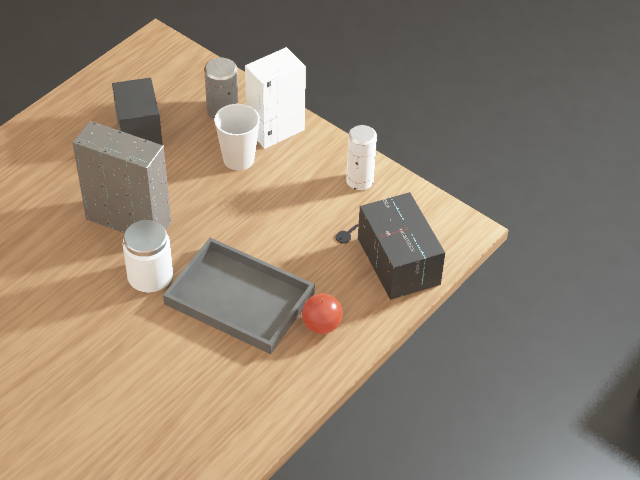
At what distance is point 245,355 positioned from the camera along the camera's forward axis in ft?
7.580

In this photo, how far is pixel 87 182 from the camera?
241.9 cm

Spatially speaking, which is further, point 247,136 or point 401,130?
point 401,130

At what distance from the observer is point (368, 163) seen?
2.514 m

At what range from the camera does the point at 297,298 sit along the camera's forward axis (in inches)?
94.14

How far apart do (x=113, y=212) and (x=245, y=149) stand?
288 mm

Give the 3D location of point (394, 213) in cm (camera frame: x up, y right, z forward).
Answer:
(4.9, 13.6, 240.8)

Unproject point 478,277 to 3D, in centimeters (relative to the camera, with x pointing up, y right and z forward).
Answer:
(-10.3, 43.7, 362.3)

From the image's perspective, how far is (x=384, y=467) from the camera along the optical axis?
3.228 metres

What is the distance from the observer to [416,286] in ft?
7.859

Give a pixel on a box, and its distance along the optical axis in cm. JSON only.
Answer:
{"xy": [121, 178], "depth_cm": 236.6}

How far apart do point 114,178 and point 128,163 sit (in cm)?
6.4

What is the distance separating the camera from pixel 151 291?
2389 mm

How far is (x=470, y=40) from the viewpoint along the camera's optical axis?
4266mm

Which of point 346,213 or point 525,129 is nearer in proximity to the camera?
point 346,213

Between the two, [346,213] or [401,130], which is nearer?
[346,213]

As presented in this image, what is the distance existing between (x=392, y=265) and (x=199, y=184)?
0.466 m

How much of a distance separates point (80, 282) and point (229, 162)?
0.390m
